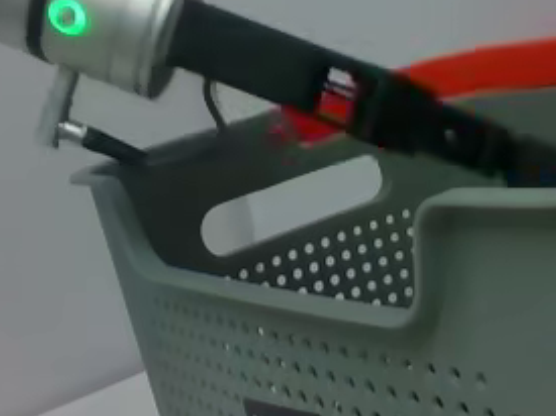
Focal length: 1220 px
The surface at (271, 51) sits 47.0 cm from the camera.
From the lens, the surface at (530, 350) is about 31.5 cm away.
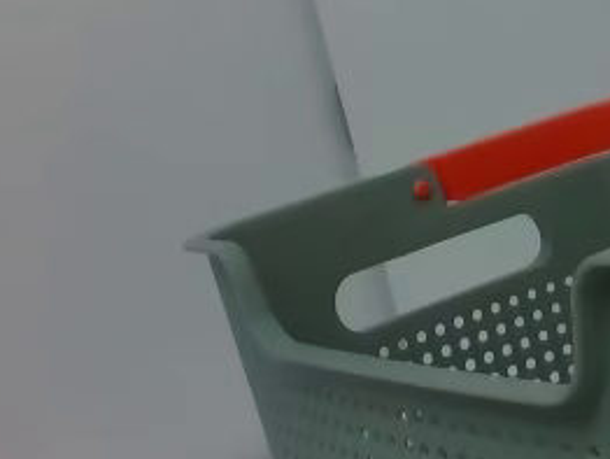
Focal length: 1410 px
The surface at (606, 304) sits 32.2 cm from the camera.
From the lens, the surface at (313, 415) is about 50.4 cm away.
